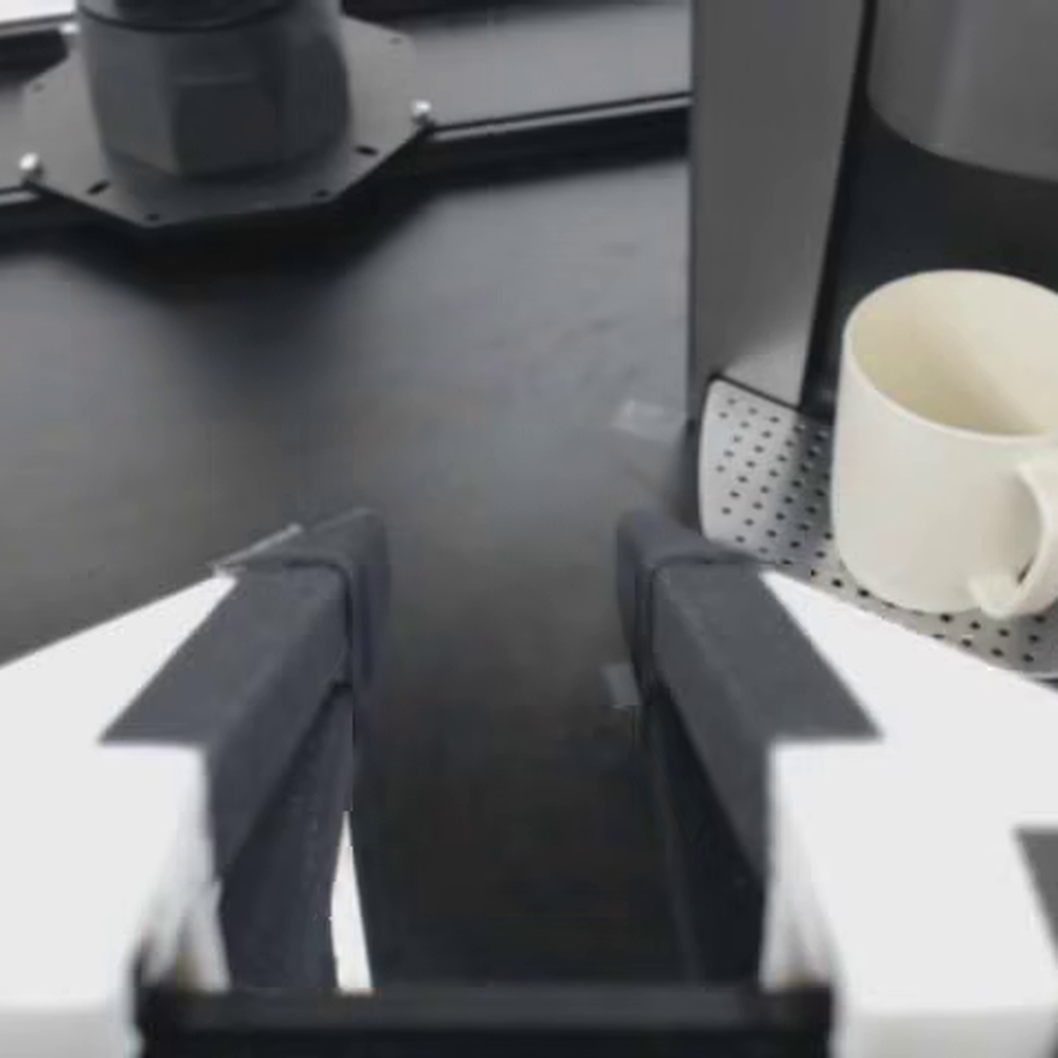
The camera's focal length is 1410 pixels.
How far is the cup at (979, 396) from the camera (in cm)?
44.9
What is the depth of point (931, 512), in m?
0.42
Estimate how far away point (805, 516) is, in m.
0.50
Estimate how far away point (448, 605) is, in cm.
50.5
